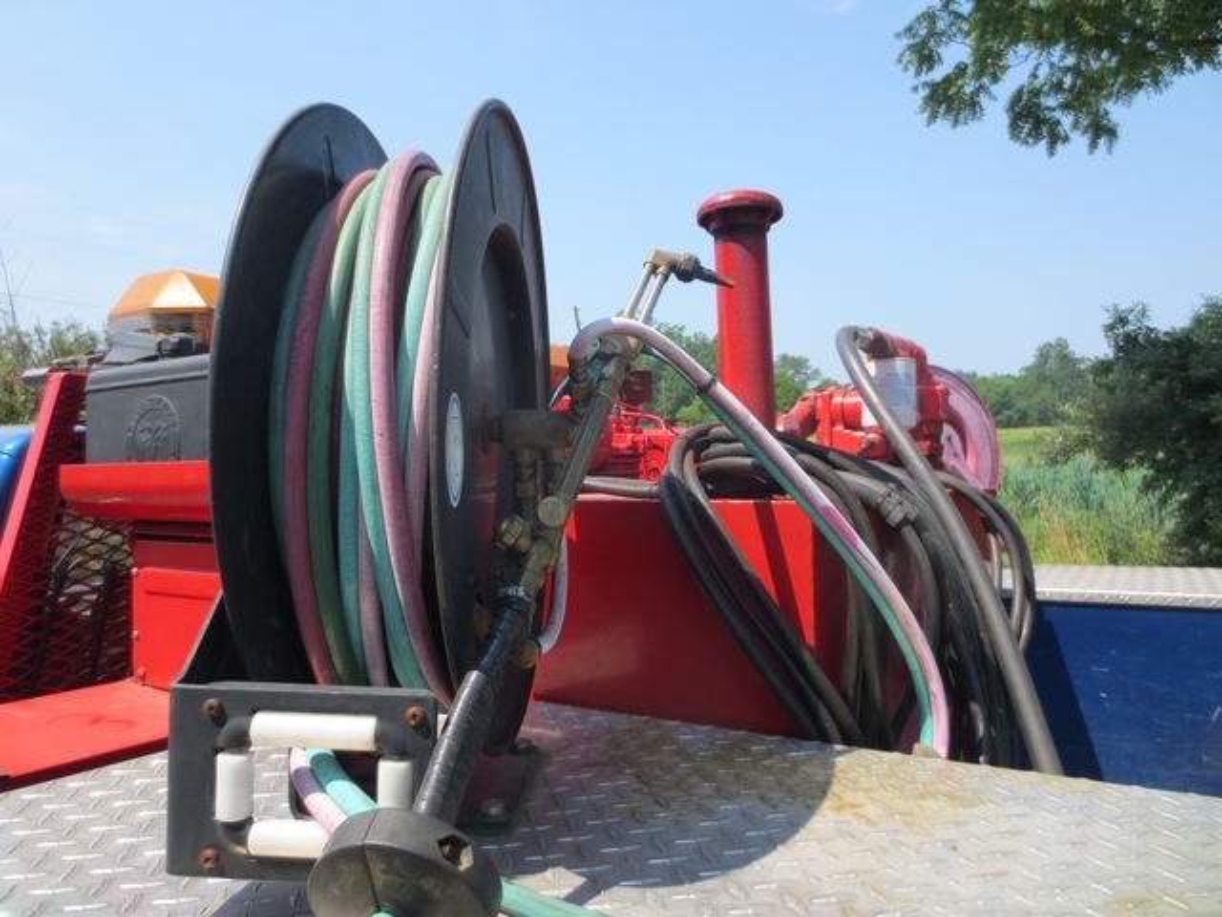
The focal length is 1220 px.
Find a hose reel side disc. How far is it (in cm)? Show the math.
Pixel: (482, 383)
Endpoints: (487, 749), (493, 102)
Size in the image = √((493 - 487)² + (749 - 102)²) = 647 px
True size ≈ 51.1 cm
Depth = focal length × true size / size in the image = 1220 × 51.1 / 647 = 96.4 cm
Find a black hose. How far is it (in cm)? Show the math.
Pixel: (967, 560)
Endpoints: (848, 327), (1058, 770)
Size in the image = √((1058 - 848)² + (770 - 327)²) = 490 px
True size ≈ 49.0 cm
Depth = focal length × true size / size in the image = 1220 × 49.0 / 490 = 122.0 cm
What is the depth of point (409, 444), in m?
0.84
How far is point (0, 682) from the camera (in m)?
1.29
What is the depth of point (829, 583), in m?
1.20
